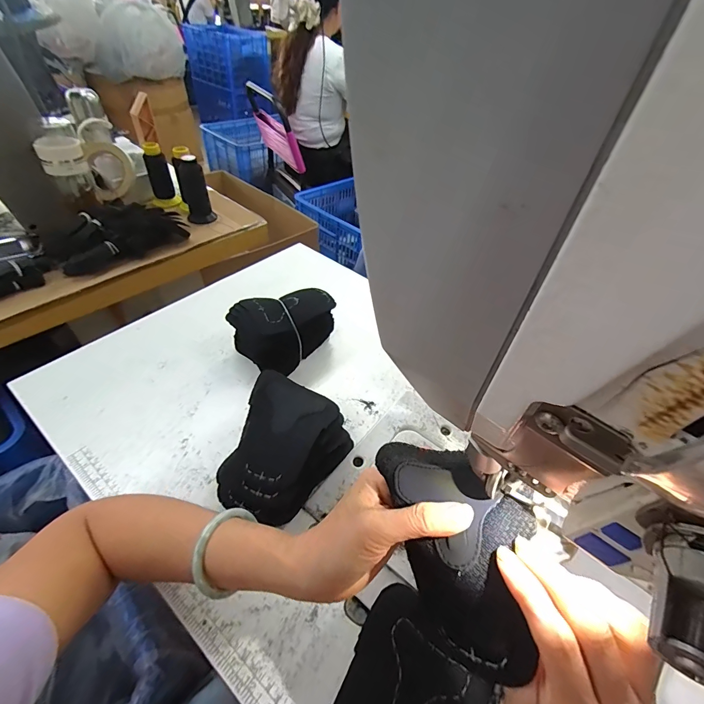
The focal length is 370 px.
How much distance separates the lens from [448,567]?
21.7 cm

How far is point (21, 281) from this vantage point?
1.899 feet

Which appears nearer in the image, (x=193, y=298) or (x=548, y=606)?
(x=548, y=606)

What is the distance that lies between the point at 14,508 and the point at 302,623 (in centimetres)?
53.6

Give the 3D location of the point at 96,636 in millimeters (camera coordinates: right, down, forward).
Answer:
(-352, 392, 508)

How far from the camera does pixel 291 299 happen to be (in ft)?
1.736

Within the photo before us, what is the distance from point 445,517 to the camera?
0.720ft

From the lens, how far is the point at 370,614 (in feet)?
1.101

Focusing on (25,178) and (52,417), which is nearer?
(52,417)

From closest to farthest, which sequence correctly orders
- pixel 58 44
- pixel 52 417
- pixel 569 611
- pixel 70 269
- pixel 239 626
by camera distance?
1. pixel 569 611
2. pixel 239 626
3. pixel 52 417
4. pixel 70 269
5. pixel 58 44

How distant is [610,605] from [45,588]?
35.3 cm

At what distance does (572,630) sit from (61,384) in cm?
58.9

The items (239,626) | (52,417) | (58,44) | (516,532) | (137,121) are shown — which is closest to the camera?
(516,532)

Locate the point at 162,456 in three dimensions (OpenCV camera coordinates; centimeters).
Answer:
(-22.2, 12.2, 43.0)

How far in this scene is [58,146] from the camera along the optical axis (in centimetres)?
60.3

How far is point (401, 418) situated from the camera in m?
0.467

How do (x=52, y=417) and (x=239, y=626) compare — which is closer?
(x=239, y=626)

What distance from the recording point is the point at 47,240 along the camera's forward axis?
681mm

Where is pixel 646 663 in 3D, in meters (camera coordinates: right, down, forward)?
(0.137, 0.145, 0.171)

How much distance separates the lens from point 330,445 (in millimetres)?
399

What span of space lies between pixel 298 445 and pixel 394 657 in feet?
0.653

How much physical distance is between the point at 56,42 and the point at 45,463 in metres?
2.128

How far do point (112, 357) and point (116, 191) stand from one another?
418 millimetres
